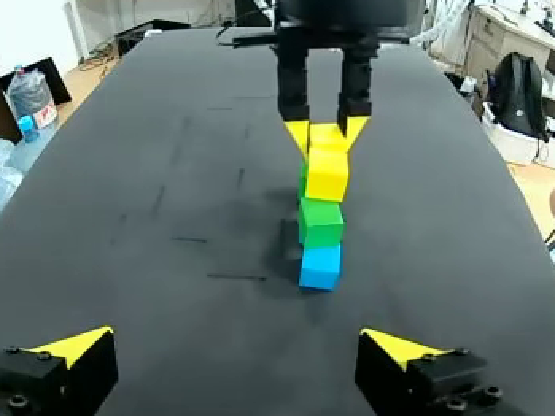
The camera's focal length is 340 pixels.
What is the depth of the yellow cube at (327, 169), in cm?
26.2
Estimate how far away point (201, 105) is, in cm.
48.2
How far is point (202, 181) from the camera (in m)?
0.369
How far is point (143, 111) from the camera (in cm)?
48.4
